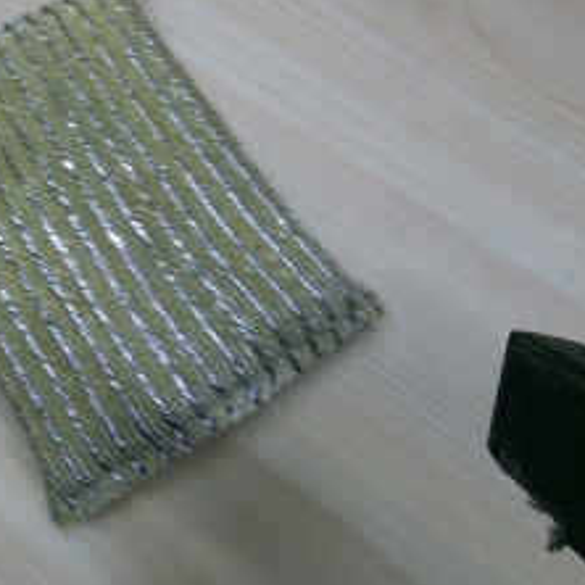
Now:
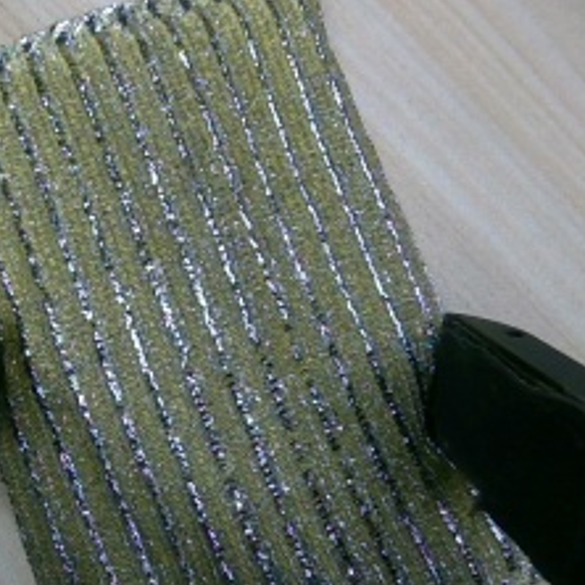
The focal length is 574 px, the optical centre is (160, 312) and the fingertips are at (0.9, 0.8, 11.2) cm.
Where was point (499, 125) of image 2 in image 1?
[281, 44]
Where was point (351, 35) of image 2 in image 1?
[167, 10]
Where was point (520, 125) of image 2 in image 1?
[296, 41]
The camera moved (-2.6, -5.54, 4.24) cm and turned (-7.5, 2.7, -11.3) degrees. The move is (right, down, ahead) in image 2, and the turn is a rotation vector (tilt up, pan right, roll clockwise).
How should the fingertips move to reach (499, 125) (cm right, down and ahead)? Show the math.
Match in image 1: (281, 44)
Lens distortion: small
Corrected for the turn = (281, 44) rotated by (7.5, -2.7, 11.3) degrees = (321, -21)
Disparity in x = 321 - 499 = -178 px
Pixels from centre = 321 - 160 = 161 px
Depth = (focal length * move right - pixels from centre * move ahead) / disparity = (574 * (-2.6) - 161 * 4.24) / (-178) = (-1492.4 - 682.64) / (-178) = -2175.04 / (-178) = 12.2 cm
Right of the camera = (x - centre x) * depth / focal length = (499 - 160) * 12.2 / 574 = 7.2 cm
Down from the camera = (y - centre y) * depth / focal length = (125 - 312) * 12.2 / 574 = -4.0 cm
From the fingertips = (right, down, depth) - fingertips = (7.2, -4.0, 12.2) - (0.9, 0.8, 11.2) = (6.3, -4.8, 1.0) cm
Between the fingers? no
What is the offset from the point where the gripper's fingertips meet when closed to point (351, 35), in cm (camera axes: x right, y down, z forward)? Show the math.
Match in image 1: (167, 10)
Lens distortion: small
Corrected for the turn = (167, 10) rotated by (7.5, -2.7, 11.3) degrees = (211, -87)
Disparity in x = 211 - 351 = -140 px
Pixels from centre = 211 - 160 = 51 px
Depth = (focal length * move right - pixels from centre * move ahead) / disparity = (574 * (-2.6) - 51 * 4.24) / (-140) = (-1492.4 - 216.24) / (-140) = -1708.64 / (-140) = 12.2 cm
Right of the camera = (x - centre x) * depth / focal length = (351 - 160) * 12.2 / 574 = 4.1 cm
Down from the camera = (y - centre y) * depth / focal length = (35 - 312) * 12.2 / 574 = -5.9 cm
From the fingertips = (right, down, depth) - fingertips = (4.1, -5.9, 12.2) - (0.9, 0.8, 11.2) = (3.2, -6.7, 1.0) cm
Between the fingers? no
